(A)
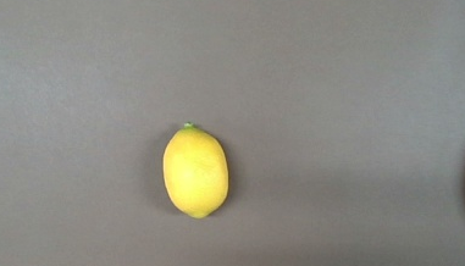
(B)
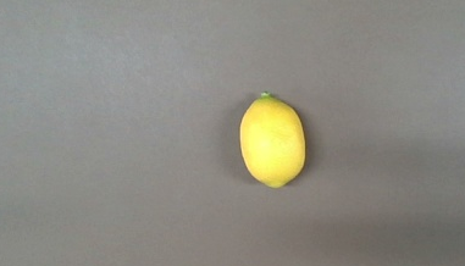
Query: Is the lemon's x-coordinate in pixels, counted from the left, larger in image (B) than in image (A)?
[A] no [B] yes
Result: [B]
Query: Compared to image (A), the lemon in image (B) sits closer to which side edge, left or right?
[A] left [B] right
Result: [B]
